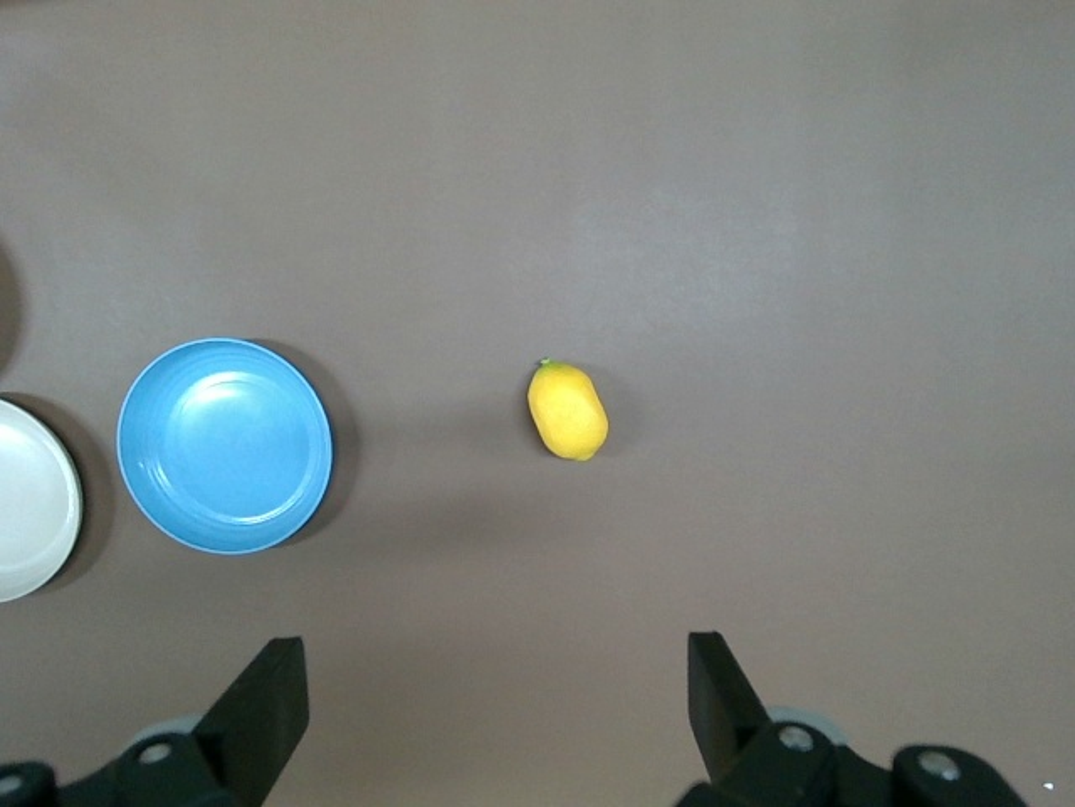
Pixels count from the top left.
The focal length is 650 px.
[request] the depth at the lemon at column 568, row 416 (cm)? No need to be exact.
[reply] Seen from the camera, the lemon at column 568, row 416 lies at a depth of 53 cm.
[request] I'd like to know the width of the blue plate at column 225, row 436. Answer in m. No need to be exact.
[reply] Edge to edge, the blue plate at column 225, row 436 spans 0.19 m.
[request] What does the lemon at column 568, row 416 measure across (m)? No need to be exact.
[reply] The width across the lemon at column 568, row 416 works out to 0.06 m.
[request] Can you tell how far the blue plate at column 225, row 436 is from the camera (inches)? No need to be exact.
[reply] The estimated depth of the blue plate at column 225, row 436 from the camera is 24 in.
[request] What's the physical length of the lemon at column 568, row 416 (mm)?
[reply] At full length, the lemon at column 568, row 416 measures close to 93 mm.
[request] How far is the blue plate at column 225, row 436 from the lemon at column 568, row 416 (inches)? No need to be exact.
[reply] A string stretched from the blue plate at column 225, row 436 to the lemon at column 568, row 416 would measure 13 in.
